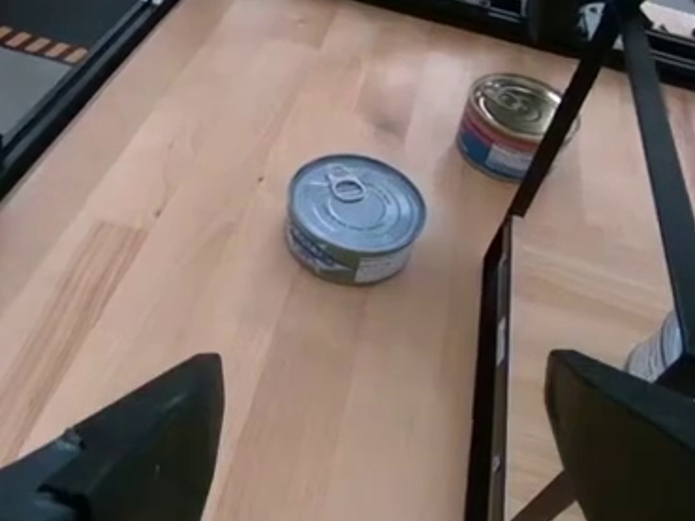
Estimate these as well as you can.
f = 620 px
Query: Looking across the image horizontally, which side of the gripper fingers is the blue-and-red-labelled tin near x=511, y=100 on?
1: left
2: right
Result: 2
Query: Direction check: does moving the blue-and-red-labelled tin near x=511, y=100 to the silver lid near x=357, y=207 mean going left or right in the image?
1: left
2: right
Result: 1
Query: If the robot picked up the blue-and-red-labelled tin near x=511, y=100 and carried it over to the silver lid near x=357, y=207, would it move up or down in the image?
1: down
2: up
Result: 1
Query: Determine whether a 170 millimeters forward translation of the gripper moves the fingertips beyond the point level with the blue-and-red-labelled tin near x=511, y=100.
1: No
2: Yes
Result: 1
